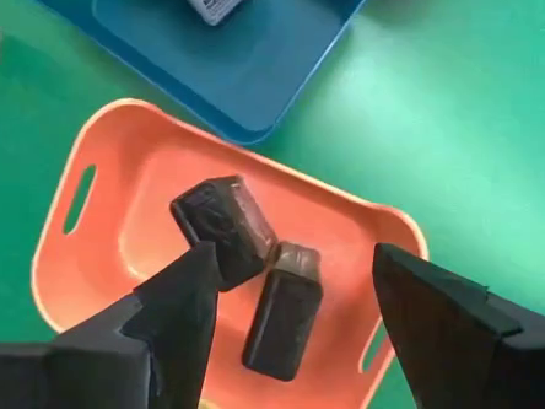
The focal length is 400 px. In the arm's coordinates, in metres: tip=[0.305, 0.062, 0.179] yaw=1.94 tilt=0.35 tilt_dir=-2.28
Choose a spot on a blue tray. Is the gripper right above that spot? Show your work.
Blue tray: at (235, 66)
Where the gripper would land: (316, 204)
Gap right in the image ~ -0.060 m
Gap up in the image ~ 0.098 m
Image right, in the arm's axes = (cos(yaw), sin(yaw)) = (cos(1.94), sin(1.94)) = (-0.361, 0.933)
Image up, in the arm's axes = (-sin(yaw), cos(yaw)) = (-0.933, -0.361)
Move = gap right * image right + gap up * image up = -0.060 * (-0.361, 0.933) + 0.098 * (-0.933, -0.361) = (-0.070, -0.091) m
New position = tip + move = (0.305, 0.062) + (-0.070, -0.091) = (0.235, -0.029) m
Length of the move = sqrt((-0.070)**2 + (-0.091)**2) = 0.115 m
Lined up (within 0.02 m)? 0.115 >= 0.02, so no
